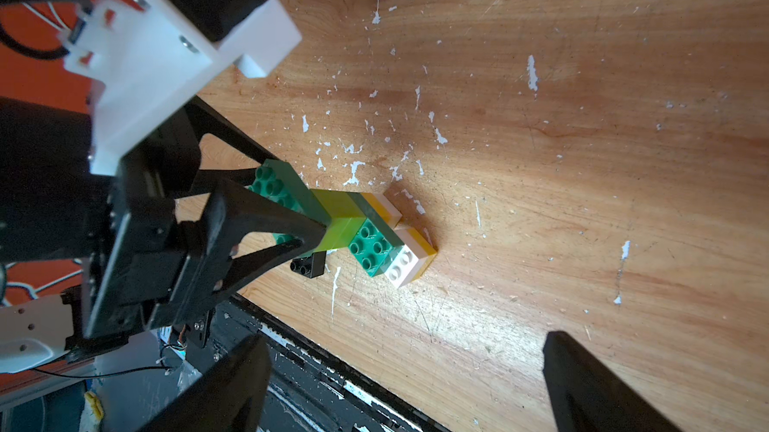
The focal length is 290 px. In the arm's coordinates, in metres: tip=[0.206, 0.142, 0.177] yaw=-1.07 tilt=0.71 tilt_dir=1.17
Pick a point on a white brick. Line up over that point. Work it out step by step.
White brick: pixel (402, 265)
Where the gripper would land: (501, 264)
Offset right in the image ≈ -0.070 m
Offset up in the image ≈ -0.001 m
Image right, in the arm's axes = (cos(yaw), sin(yaw)) = (cos(-1.07), sin(-1.07)) = (0.480, -0.877)
Image up, in the arm's axes = (-sin(yaw), cos(yaw)) = (0.877, 0.480)
Move = offset right × image right + offset up × image up = -0.070 × (0.480, -0.877) + (-0.001) × (0.877, 0.480) = (-0.034, 0.061) m
New position = tip + move = (0.206, 0.142) + (-0.034, 0.061) = (0.172, 0.203) m
Distance to move = √((-0.034)² + 0.061²) = 0.070 m
Already lined up (within 0.02 m)? 0.070 ≥ 0.02, so no
